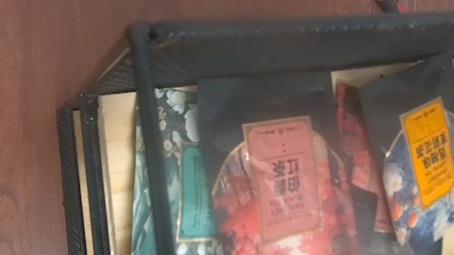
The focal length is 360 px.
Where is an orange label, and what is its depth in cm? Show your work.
Position in the image: (423, 122)
Endpoints: (420, 107), (443, 195)
Size in pixels = √((443 - 420)² + (195 - 107)²) = 91 px
Real size ≈ 5.1 cm
Distance from the camera = focal length · real size / size in pixels = 360 · 5.1 / 91 = 20.2 cm
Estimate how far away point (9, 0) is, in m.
0.290
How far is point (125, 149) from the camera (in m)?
0.151
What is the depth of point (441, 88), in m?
0.207
